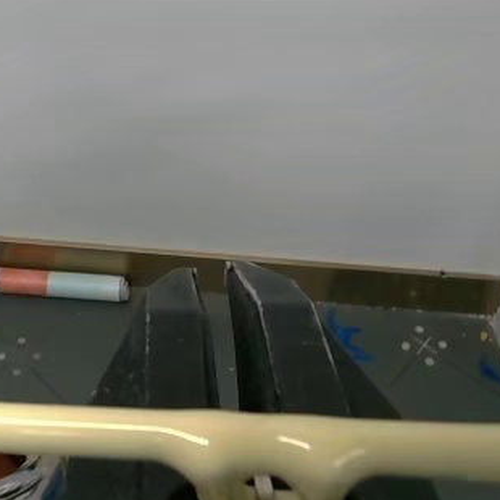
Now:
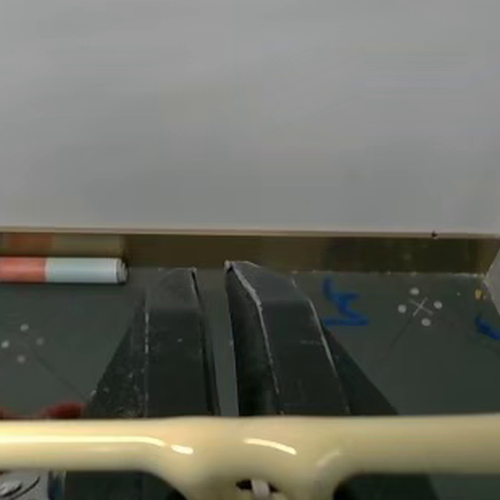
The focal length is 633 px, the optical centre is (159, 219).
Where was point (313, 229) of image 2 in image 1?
[320, 260]
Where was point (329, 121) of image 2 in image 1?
[344, 152]
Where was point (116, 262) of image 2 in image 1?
[119, 280]
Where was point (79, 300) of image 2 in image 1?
[79, 316]
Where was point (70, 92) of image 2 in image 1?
[85, 107]
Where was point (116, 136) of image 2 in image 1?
[129, 153]
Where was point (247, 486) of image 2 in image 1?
on the gripper
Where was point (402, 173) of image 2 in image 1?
[414, 209]
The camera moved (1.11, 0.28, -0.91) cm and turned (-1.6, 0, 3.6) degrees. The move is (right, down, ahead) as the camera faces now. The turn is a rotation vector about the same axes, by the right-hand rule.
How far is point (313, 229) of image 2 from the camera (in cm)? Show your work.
Same point in image 1: (320, 260)
Lens distortion: small
Without the rotation = (320, 260) rotated by (1.6, 0, -3.6) degrees = (322, 232)
Disparity in x = 322 - 313 = 9 px, too small to triangulate
Depth by eye ≈ 100.5 cm
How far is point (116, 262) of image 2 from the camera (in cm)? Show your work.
Same point in image 1: (119, 280)
Lens distortion: small
Without the rotation = (119, 280) rotated by (1.6, 0, -3.6) degrees = (122, 265)
Disparity in x = 122 - 116 = 6 px, too small to triangulate
Depth by eye ≈ 109.0 cm
